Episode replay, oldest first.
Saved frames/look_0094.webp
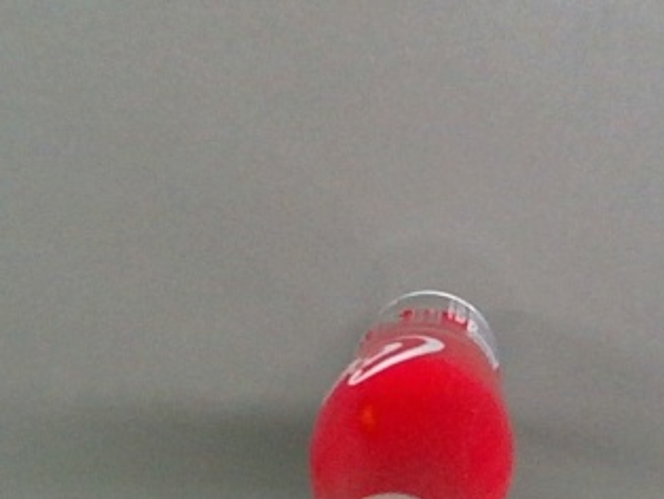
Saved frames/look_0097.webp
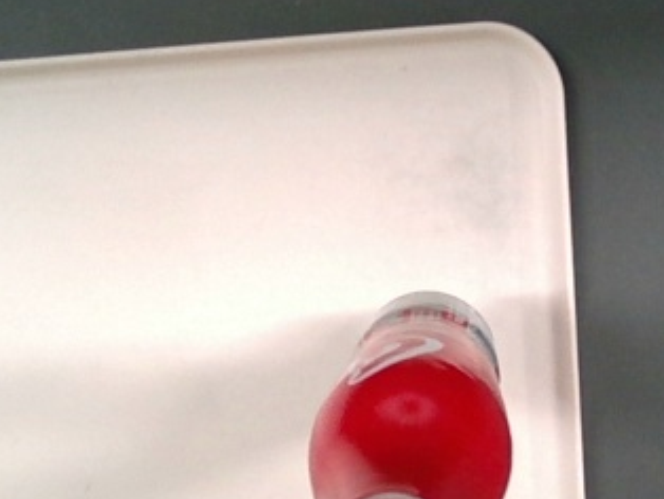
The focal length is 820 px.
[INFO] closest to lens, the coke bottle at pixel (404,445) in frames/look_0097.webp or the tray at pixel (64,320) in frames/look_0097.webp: the coke bottle
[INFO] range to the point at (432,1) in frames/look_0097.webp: 0.374 m
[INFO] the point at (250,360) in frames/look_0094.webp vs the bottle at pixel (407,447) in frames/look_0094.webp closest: the bottle at pixel (407,447) in frames/look_0094.webp
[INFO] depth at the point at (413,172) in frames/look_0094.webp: 0.331 m
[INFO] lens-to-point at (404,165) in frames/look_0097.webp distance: 0.380 m
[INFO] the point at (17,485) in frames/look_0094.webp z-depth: 0.385 m
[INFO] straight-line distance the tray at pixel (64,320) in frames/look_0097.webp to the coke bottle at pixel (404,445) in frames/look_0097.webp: 0.272 m
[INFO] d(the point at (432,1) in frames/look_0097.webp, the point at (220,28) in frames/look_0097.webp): 0.098 m
